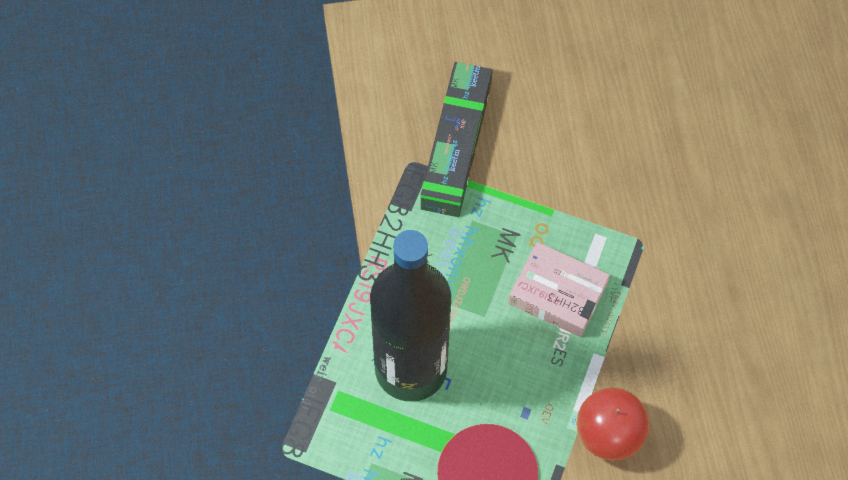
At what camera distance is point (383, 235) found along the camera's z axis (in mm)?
1633

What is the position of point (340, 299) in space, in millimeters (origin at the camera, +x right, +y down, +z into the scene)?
(-127, 91, 2299)

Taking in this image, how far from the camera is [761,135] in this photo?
168.9 cm

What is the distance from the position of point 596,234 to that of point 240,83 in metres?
0.99

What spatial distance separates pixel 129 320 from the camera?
228.2cm

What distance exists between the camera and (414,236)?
51.17 inches

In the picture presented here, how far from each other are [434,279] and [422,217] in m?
0.28

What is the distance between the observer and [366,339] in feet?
5.19

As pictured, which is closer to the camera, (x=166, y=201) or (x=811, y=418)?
(x=811, y=418)

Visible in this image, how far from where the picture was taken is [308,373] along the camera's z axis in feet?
7.37

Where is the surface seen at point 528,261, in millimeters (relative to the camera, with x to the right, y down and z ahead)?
(110, 23, 1592)

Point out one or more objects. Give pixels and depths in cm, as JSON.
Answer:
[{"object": "bottle", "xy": [410, 322], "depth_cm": 137.3}]

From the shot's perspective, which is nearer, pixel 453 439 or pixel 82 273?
pixel 453 439

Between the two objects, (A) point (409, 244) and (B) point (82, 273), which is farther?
(B) point (82, 273)

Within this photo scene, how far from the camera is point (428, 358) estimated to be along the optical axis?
4.756 feet

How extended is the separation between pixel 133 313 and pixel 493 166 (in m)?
0.83

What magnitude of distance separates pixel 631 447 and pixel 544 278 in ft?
0.68

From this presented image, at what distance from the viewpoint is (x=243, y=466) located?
218.6 cm
